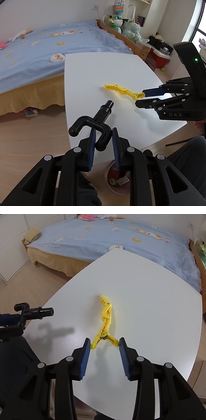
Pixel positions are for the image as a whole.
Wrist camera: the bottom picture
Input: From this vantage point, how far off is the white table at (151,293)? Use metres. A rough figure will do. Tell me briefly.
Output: Around 0.19 m.
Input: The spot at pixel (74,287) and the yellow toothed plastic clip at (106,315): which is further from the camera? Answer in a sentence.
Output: The more distant is the spot at pixel (74,287).
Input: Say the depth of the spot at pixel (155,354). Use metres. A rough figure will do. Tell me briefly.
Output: About 0.14 m.
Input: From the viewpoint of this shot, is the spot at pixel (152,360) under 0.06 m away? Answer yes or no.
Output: No.
